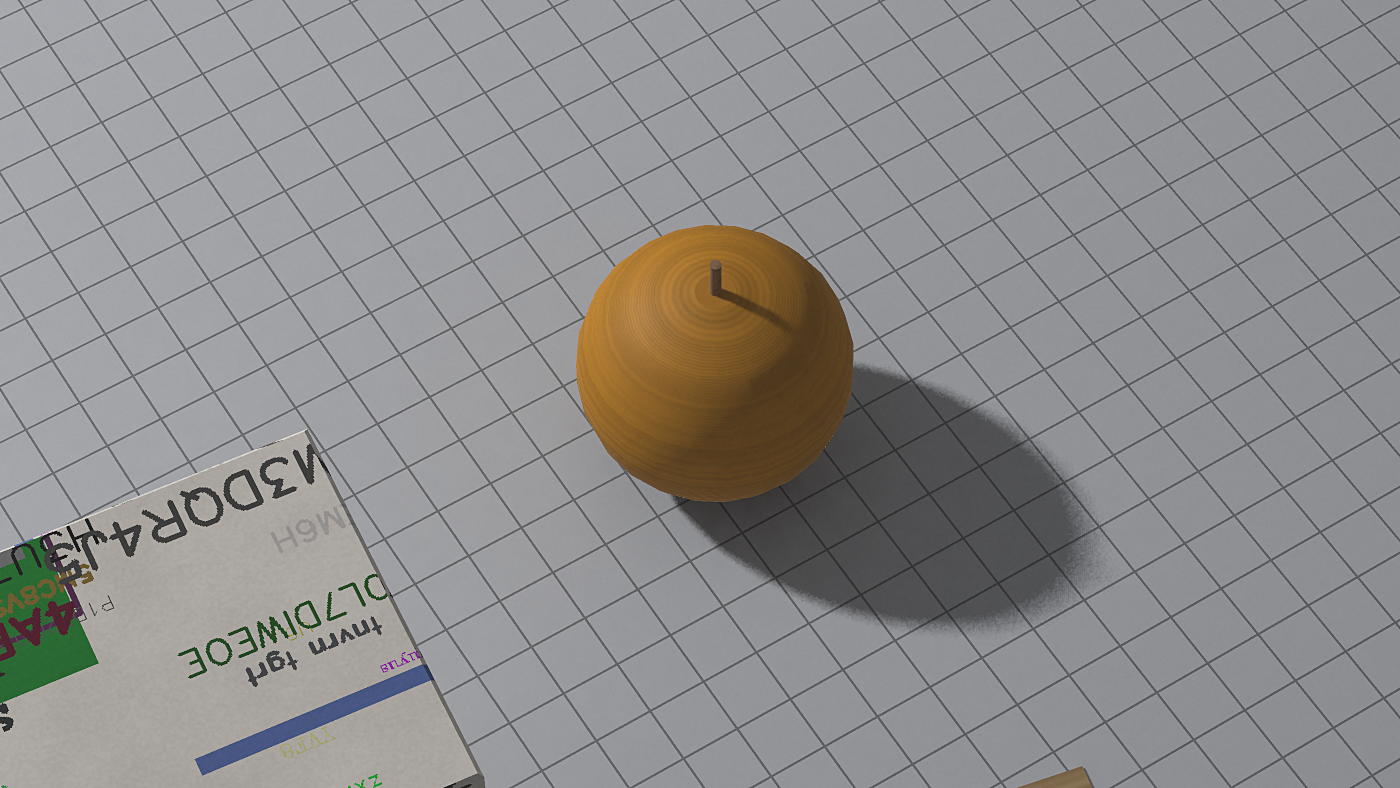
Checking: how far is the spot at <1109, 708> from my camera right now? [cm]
85.9

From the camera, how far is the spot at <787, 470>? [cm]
86.2

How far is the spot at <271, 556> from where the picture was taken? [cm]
66.8

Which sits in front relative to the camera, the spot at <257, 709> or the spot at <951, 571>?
spot at <257, 709>

